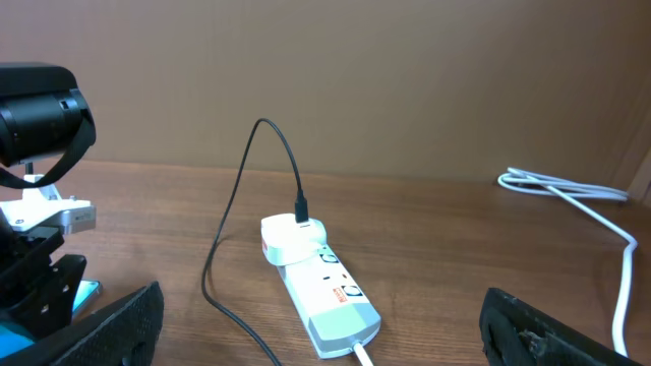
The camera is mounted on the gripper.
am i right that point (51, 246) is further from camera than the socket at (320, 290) no
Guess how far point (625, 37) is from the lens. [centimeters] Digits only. 53.5
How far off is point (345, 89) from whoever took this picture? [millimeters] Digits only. 588
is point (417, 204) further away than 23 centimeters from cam yes
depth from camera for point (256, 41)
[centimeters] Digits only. 55.9
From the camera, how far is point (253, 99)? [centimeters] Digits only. 60.1
